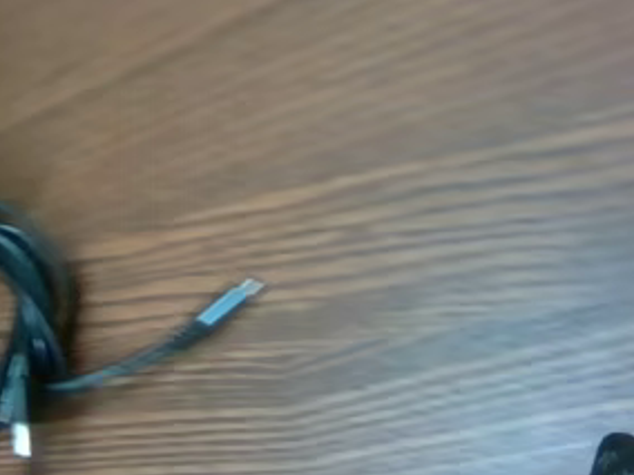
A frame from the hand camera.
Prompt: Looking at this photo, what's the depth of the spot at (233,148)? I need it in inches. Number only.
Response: 13

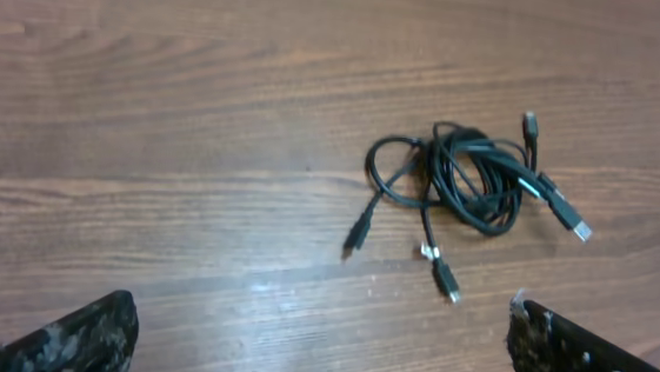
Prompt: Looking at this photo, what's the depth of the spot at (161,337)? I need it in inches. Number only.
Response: 9

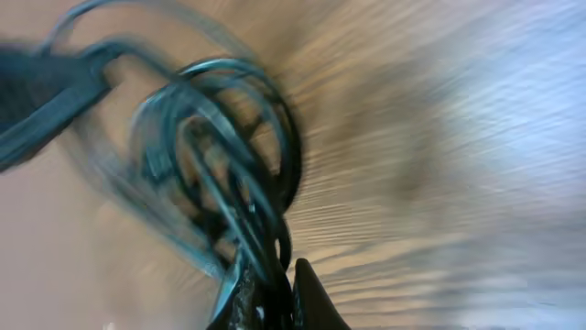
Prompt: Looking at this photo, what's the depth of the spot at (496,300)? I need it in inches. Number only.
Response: 6

